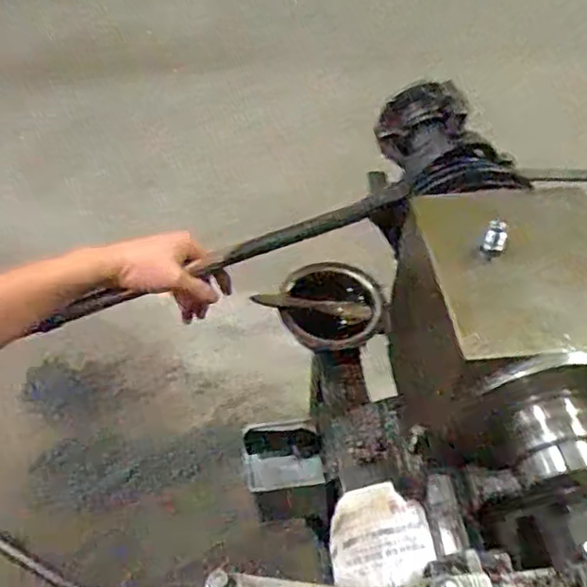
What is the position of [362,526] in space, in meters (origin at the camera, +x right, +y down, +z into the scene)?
(0.073, 0.244, 0.644)

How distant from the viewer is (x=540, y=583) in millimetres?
419

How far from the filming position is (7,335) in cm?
54.7

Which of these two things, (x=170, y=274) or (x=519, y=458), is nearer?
(x=519, y=458)

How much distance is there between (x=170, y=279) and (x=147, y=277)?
0.068 feet

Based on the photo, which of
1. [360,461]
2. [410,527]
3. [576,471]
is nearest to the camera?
[576,471]

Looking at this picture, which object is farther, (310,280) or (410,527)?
(310,280)

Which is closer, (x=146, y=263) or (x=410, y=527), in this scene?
(x=146, y=263)

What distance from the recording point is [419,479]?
572 millimetres

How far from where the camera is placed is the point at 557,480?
0.437m

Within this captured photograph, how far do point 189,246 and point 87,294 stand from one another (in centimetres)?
10.3

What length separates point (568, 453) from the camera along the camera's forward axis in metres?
0.431

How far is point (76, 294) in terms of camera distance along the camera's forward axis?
1.832ft

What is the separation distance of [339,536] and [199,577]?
0.316 meters

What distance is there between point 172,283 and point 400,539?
1.117 feet

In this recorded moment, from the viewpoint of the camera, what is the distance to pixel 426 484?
0.564 m

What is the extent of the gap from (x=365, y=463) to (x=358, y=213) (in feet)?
0.965

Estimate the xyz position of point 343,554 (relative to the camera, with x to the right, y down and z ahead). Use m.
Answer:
(0.052, 0.272, 0.642)

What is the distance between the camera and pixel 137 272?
1.834 ft

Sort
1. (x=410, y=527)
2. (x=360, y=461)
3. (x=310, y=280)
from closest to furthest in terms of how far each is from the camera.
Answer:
(x=410, y=527)
(x=360, y=461)
(x=310, y=280)

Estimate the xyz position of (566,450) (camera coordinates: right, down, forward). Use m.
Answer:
(0.192, 0.110, 0.432)

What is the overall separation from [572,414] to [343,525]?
0.304 metres

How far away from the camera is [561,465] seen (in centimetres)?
43.0
